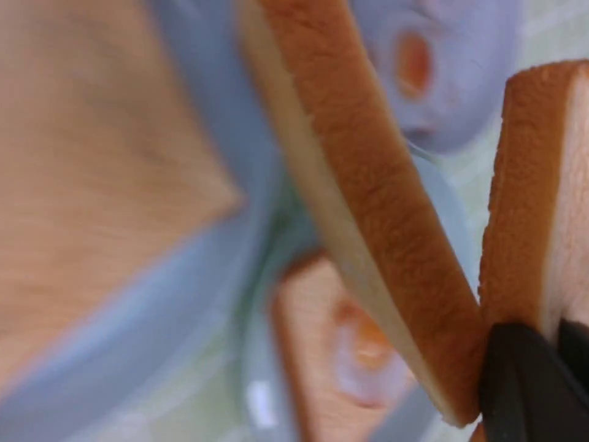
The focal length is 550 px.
In camera coordinates, the spot at pixel x=56, y=148 has a depth of 15.7 centimeters.
The spot at pixel x=520, y=98 is at a depth of 10.8 centimeters.
Depth comparison of the spot at pixel x=34, y=150 and the spot at pixel x=396, y=184: the farther is the spot at pixel x=34, y=150.
